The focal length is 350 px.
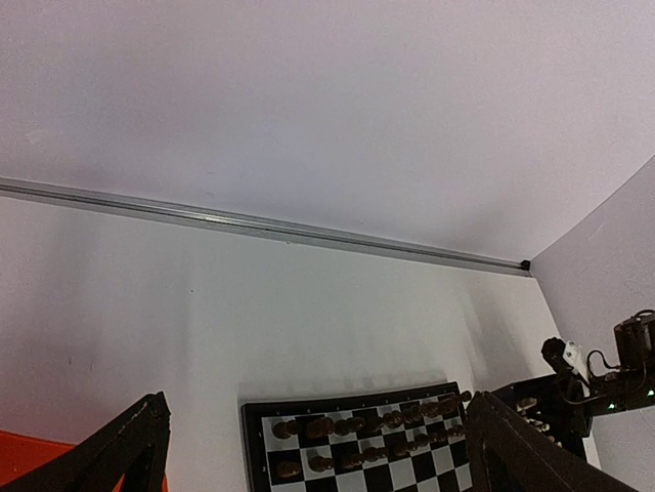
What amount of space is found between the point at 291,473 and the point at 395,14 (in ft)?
1.350

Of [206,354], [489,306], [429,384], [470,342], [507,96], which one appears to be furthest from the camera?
[489,306]

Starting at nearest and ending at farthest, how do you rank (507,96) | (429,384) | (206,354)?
1. (206,354)
2. (507,96)
3. (429,384)

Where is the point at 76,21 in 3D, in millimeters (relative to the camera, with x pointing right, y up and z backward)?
(-208, 187, -208)

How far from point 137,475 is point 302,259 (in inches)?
14.51

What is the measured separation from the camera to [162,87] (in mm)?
287

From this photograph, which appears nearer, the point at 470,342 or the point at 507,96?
the point at 507,96

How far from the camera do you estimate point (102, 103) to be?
283 mm

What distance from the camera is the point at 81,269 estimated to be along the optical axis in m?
0.297

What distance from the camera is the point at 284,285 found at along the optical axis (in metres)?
0.403

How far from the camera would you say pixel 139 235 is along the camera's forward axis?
0.354 metres

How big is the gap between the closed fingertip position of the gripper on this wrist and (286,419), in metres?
0.231

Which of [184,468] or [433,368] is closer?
[184,468]

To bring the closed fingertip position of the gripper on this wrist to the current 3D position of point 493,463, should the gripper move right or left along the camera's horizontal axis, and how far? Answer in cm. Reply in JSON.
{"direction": "right", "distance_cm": 5.0}

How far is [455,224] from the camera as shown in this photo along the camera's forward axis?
56.8 centimetres

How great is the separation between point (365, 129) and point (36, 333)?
1.310ft

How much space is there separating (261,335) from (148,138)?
0.241 meters

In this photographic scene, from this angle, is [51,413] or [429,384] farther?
[429,384]

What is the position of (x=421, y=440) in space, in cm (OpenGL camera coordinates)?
(11.3, -22.1, -32.8)

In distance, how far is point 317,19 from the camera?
0.862 feet

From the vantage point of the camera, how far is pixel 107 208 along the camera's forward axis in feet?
1.163

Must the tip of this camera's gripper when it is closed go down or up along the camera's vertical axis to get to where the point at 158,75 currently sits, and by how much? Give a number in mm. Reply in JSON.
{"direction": "up", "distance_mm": 204}

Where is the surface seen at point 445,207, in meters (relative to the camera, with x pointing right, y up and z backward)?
(0.200, 0.049, -0.519)

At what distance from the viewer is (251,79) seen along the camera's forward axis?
30.2 cm

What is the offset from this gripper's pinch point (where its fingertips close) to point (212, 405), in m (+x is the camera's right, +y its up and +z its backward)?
(-0.097, -0.100, -0.192)

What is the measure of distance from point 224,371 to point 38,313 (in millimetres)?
193

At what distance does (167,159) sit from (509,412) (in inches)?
15.08
